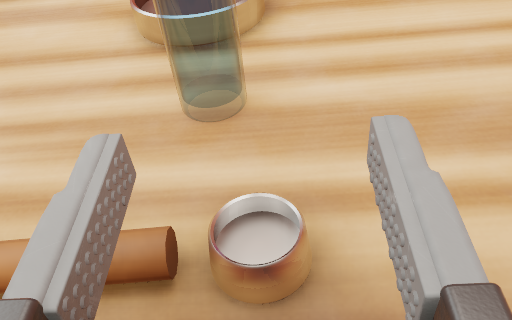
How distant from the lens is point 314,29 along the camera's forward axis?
11.26 inches

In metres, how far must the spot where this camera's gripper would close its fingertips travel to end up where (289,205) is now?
0.033

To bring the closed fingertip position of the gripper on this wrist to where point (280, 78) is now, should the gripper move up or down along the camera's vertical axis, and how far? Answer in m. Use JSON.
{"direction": "up", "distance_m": 0.041}

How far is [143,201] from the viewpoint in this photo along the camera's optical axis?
0.187m

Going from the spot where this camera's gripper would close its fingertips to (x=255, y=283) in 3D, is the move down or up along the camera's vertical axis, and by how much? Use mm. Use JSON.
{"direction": "down", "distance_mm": 42}

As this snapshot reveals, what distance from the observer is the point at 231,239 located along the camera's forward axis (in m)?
0.156

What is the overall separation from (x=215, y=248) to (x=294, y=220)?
1.22 inches

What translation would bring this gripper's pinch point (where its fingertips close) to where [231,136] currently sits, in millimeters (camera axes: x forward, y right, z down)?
(83, -9, -7)

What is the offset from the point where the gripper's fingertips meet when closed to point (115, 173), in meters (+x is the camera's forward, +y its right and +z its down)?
(-0.010, -0.035, 0.007)

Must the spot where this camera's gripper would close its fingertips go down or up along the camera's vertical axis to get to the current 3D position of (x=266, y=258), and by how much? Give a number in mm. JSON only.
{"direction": "down", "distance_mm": 36}

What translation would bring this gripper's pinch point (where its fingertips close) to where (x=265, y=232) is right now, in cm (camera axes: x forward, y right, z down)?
(2.6, 0.6, 2.9)

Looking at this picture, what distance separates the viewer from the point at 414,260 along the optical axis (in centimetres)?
8.8

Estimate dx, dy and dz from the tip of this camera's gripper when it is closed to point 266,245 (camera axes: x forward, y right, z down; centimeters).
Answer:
(2.2, 0.6, 3.3)

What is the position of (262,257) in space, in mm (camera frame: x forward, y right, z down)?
(149, 2, 32)

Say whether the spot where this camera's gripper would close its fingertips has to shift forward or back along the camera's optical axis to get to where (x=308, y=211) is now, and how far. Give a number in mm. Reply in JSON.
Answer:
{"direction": "forward", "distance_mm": 43}

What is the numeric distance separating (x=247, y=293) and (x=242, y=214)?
1.22 inches

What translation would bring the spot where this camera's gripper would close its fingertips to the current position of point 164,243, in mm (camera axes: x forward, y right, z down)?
(16, -27, 31)

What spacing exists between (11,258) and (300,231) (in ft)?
0.314

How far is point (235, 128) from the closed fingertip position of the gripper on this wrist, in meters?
0.088

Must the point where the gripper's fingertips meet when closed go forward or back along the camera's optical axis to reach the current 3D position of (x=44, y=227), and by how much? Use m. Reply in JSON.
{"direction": "back", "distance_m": 0.029}
